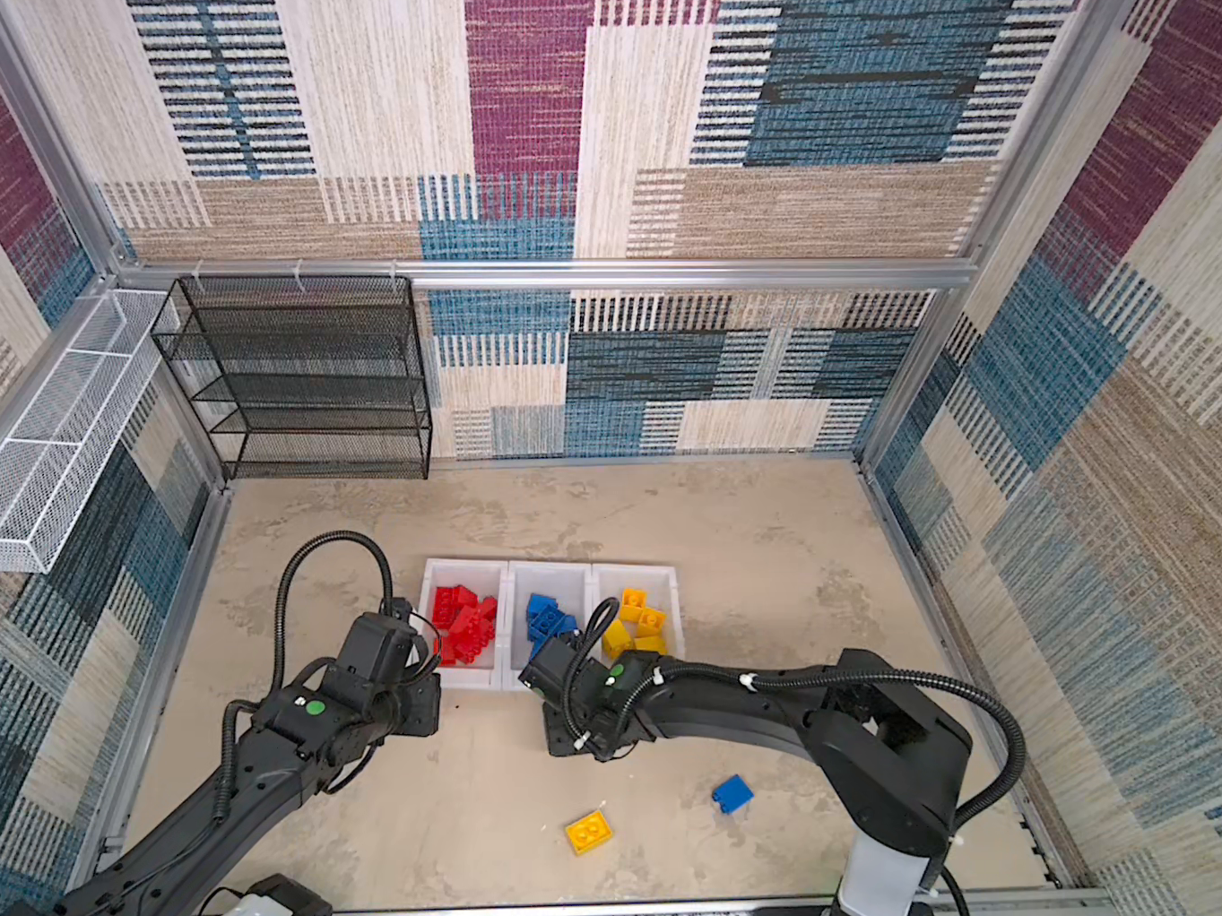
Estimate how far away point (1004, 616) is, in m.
0.94
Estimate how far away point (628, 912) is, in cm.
78.8
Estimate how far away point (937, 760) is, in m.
0.49
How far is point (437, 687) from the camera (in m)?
0.76
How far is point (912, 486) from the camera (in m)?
1.15
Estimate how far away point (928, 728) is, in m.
0.49
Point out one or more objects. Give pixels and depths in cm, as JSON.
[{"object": "blue lego brick", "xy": [732, 793], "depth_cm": 85.2}]
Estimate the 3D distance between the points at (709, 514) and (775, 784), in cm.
46.1
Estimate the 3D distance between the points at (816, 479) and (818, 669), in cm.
76.8
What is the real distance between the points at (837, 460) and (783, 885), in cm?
76.9
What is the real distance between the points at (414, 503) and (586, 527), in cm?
29.7
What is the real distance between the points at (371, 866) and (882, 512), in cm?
101.2
